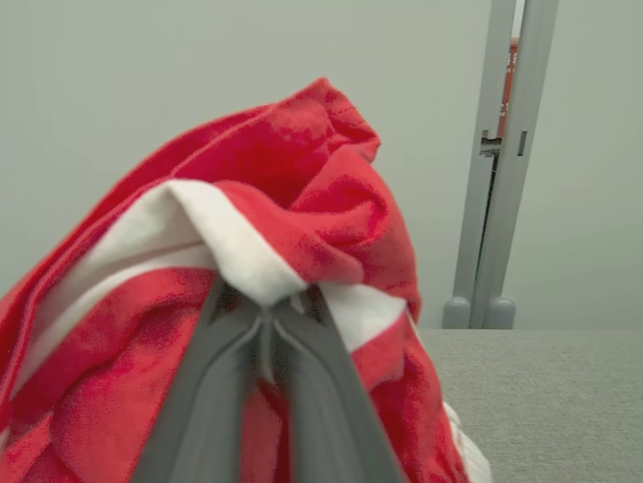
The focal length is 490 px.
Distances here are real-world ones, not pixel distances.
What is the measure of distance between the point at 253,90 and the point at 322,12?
0.13 meters

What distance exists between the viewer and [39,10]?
58.6 cm

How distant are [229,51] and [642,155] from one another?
0.57 meters

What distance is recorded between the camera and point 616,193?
72.9 centimetres

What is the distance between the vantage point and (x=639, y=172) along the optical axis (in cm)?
71.7

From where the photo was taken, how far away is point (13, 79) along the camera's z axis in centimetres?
62.0

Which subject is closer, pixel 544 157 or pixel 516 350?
pixel 516 350

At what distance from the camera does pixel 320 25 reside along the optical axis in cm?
61.8

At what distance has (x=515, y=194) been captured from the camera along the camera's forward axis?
2.385ft

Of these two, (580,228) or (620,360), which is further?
(580,228)

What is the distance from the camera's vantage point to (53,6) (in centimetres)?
58.7

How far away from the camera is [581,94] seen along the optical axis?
2.206ft

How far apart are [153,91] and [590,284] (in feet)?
2.31

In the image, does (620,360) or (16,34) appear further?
(16,34)

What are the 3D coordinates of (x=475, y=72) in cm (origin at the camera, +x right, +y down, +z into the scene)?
(19.7, -22.0, 65.4)

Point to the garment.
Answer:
(301, 170)

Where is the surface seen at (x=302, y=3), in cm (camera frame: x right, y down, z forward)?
(-2.4, -30.2, 60.7)

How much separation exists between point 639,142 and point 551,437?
0.51 meters
